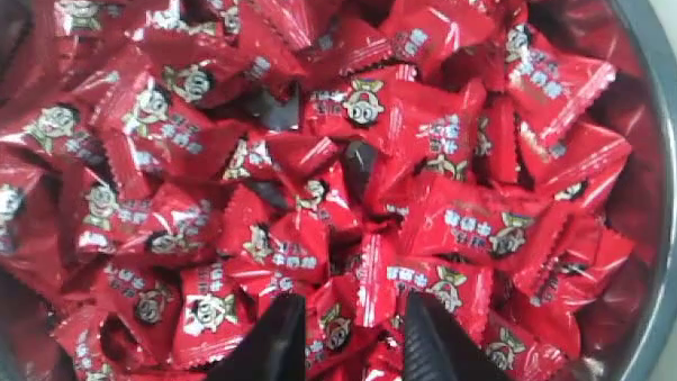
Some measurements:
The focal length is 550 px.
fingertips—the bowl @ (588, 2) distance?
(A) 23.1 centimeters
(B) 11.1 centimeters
(B)
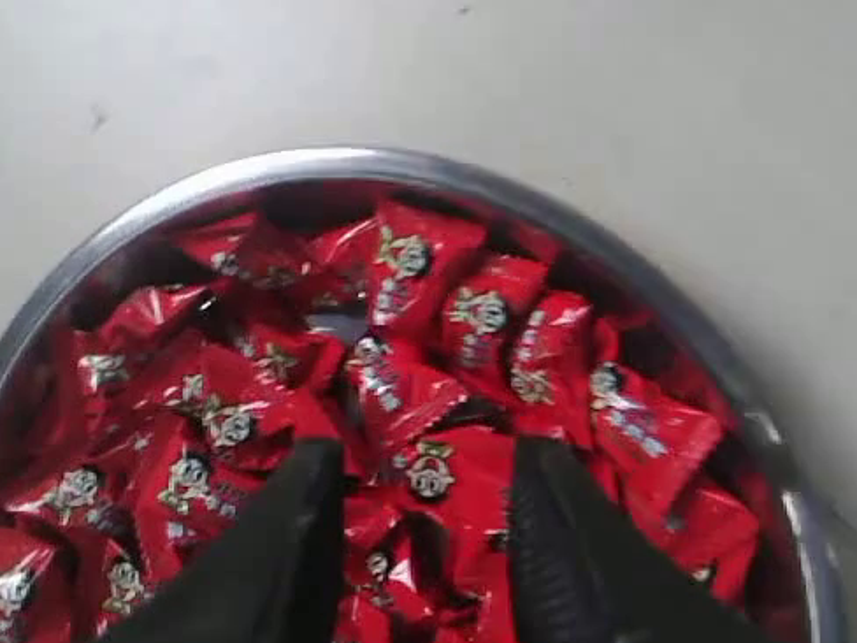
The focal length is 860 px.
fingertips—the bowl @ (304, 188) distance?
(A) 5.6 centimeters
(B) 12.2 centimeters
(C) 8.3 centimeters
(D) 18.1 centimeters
(B)
